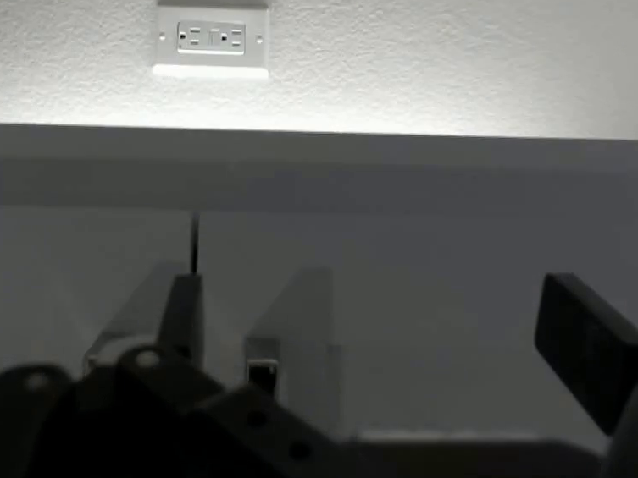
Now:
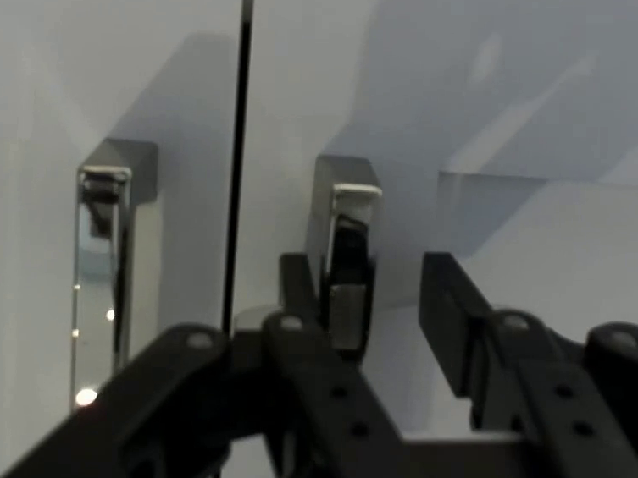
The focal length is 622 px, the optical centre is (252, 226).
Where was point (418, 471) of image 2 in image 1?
on the gripper
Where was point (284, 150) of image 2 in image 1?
[215, 337]
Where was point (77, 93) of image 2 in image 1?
[76, 307]
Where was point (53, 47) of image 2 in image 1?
[61, 278]
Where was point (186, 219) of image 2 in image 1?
hidden
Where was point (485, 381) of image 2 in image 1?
on the gripper
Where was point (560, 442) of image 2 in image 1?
on the gripper
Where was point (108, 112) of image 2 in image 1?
[97, 318]
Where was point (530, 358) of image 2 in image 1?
on the gripper
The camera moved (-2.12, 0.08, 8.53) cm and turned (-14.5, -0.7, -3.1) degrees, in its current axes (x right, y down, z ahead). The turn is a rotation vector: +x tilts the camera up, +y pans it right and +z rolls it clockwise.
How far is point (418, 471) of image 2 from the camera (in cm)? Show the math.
In image 1: it moves with the camera, so can't triangulate
Depth by eye ≈ 7.8 cm
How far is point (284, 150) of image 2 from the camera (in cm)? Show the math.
In image 1: (215, 337)
Lens distortion: small
Without the rotation = (215, 337) rotated by (14.5, 0.7, 3.1) degrees = (221, 176)
Shift in x = 221 - 284 = -63 px
Pixels from centre = 221 - 252 = -31 px
Depth = (focal length × move right - pixels from centre × move ahead) / shift = (622 × (-2.12) - (-31) × 8.53) / (-63) = (-1318.64 - (-264.43)) / (-63) = -1054.21 / (-63) = 16.7 cm
